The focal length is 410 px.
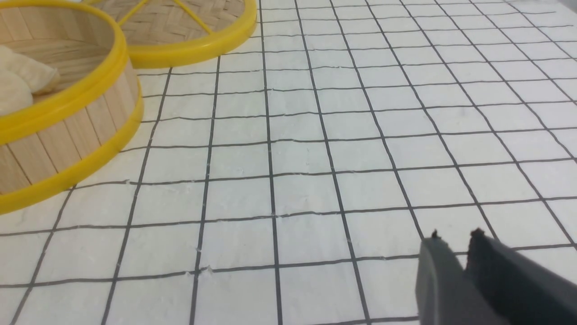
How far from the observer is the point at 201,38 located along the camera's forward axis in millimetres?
441

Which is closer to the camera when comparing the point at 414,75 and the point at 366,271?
the point at 366,271

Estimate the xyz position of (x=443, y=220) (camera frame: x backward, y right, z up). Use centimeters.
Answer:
(-28.0, 10.0, -3.4)

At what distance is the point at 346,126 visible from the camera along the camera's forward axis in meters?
0.359

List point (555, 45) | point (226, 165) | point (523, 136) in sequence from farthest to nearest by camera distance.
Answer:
point (555, 45) > point (523, 136) > point (226, 165)

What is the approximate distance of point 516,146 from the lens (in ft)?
1.112

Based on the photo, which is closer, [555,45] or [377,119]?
[377,119]

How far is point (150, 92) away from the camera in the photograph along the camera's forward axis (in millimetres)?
397

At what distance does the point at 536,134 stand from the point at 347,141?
6.39 inches

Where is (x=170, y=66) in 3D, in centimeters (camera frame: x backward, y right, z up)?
(-43.2, -13.3, 11.0)

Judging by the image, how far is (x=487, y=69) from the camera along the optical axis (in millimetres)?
432

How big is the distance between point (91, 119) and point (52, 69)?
0.085 metres

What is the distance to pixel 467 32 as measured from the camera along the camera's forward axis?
498 millimetres

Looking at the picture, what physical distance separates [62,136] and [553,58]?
48.4cm

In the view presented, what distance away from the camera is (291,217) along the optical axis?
281 mm

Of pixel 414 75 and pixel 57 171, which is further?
pixel 414 75

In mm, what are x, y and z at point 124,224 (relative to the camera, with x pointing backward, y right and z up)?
(-278, -117, -36)

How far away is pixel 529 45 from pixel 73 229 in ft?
1.622

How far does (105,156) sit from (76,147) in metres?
0.027

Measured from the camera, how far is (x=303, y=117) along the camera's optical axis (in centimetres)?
36.8

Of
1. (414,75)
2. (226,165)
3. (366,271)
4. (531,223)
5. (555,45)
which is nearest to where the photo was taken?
(366,271)

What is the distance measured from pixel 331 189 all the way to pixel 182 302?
0.128 meters

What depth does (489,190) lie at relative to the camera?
30.2 cm
